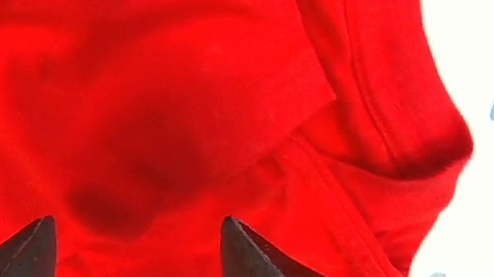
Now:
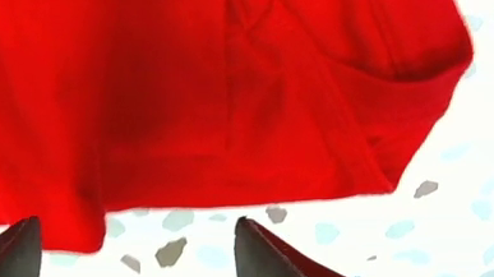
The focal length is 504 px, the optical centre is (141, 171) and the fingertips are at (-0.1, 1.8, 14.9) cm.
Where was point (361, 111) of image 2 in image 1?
[366, 207]
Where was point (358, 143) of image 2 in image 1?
[364, 237]
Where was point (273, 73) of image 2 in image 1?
[276, 182]
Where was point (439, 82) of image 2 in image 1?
[442, 176]
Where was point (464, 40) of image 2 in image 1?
[462, 130]
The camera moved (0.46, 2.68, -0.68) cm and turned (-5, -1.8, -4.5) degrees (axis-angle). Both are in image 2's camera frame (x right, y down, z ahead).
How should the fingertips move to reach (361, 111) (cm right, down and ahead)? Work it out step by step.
Same point in image 1: (366, 207)
Lens distortion: small
With the camera's turn undone = (366, 207) rotated by (5, 1.8, 4.5) degrees = (382, 182)
Disparity in y = 182 - 111 = 71 px
Pixels from centre = 182 - 171 = 11 px
Depth = (focal length · move down - pixels from centre · move ahead) / disparity = (504 · 2.68 - 11 · (-0.68)) / 71 = (1350.72 - (-7.48)) / 71 = 1358.2 / 71 = 19.1 cm
Right of the camera = (x - centre x) · depth / focal length = (361 - 141) · 19.1 / 504 = 8.3 cm
Down from the camera = (y - centre y) · depth / focal length = (111 - 171) · 19.1 / 504 = -2.3 cm
Offset = (right, down, depth) - fingertips = (8.3, -2.3, 19.1) - (-0.1, 1.8, 14.9) = (8.4, -4.1, 4.2) cm
Between the fingers? no
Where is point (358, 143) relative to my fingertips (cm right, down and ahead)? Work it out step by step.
Same point in image 1: (364, 237)
Lens distortion: small
With the camera's turn undone = (364, 237) rotated by (5, 1.8, 4.5) degrees = (377, 211)
Disparity in y = 211 - 143 = 68 px
Pixels from centre = 211 - 171 = 40 px
Depth = (focal length · move down - pixels from centre · move ahead) / disparity = (504 · 2.68 - 40 · (-0.68)) / 68 = (1350.72 - (-27.2)) / 68 = 1377.92 / 68 = 20.3 cm
Right of the camera = (x - centre x) · depth / focal length = (358 - 141) · 20.3 / 504 = 8.7 cm
Down from the camera = (y - centre y) · depth / focal length = (143 - 171) · 20.3 / 504 = -1.1 cm
Offset = (right, down, depth) - fingertips = (8.7, -1.1, 20.3) - (-0.1, 1.8, 14.9) = (8.8, -2.9, 5.4) cm
Between the fingers? no
